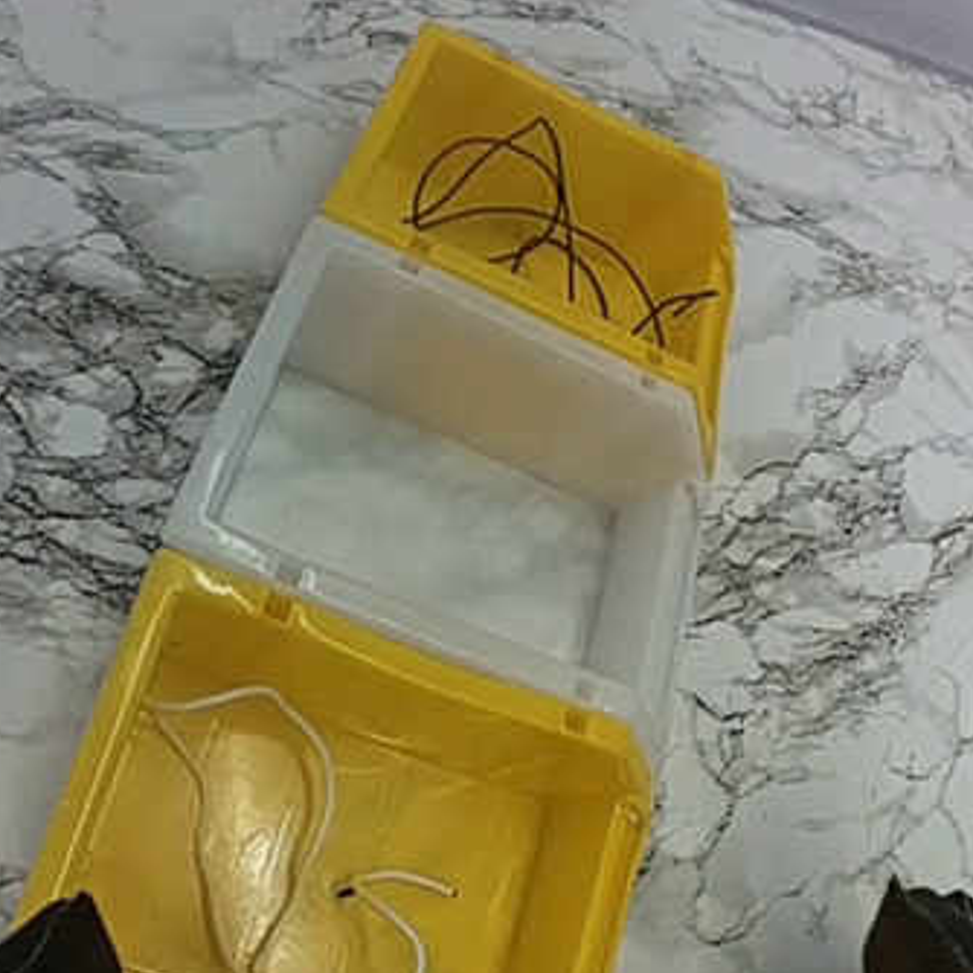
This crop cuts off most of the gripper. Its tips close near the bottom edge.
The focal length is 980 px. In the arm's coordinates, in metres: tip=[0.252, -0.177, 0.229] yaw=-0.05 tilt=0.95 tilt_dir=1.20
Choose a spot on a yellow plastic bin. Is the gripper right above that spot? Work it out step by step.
Yellow plastic bin: at (495, 788)
Where the gripper would land: (215, 910)
Gap right in the image ≈ 0.094 m
Gap up in the image ≈ 0.045 m
Image right, in the arm's axes = (cos(yaw), sin(yaw)) = (cos(-0.05), sin(-0.05)) = (0.999, -0.050)
Image up, in the arm's axes = (-sin(yaw), cos(yaw)) = (0.050, 0.999)
Move = gap right × image right + gap up × image up = 0.094 × (0.999, -0.050) + 0.045 × (0.050, 0.999) = (0.096, 0.040) m
Goal = tip + move = (0.252, -0.177) + (0.096, 0.040) = (0.348, -0.137) m
Distance to move = √(0.096² + 0.040²) = 0.104 m
Lined up (within 0.02 m)? 0.104 ≥ 0.02, so no
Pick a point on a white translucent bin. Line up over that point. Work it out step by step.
White translucent bin: at (422, 460)
Where the gripper would land: (215, 910)
Gap right in the image ≈ 0.067 m
Gap up in the image ≈ 0.167 m
Image right, in the arm's axes = (cos(yaw), sin(yaw)) = (cos(-0.05), sin(-0.05)) = (0.999, -0.050)
Image up, in the arm's axes = (-sin(yaw), cos(yaw)) = (0.050, 0.999)
Move = gap right × image right + gap up × image up = 0.067 × (0.999, -0.050) + 0.167 × (0.050, 0.999) = (0.075, 0.163) m
Goal = tip + move = (0.252, -0.177) + (0.075, 0.163) = (0.327, -0.014) m
Distance to move = √(0.075² + 0.163²) = 0.179 m
Already lined up (within 0.02 m)? 0.179 ≥ 0.02, so no
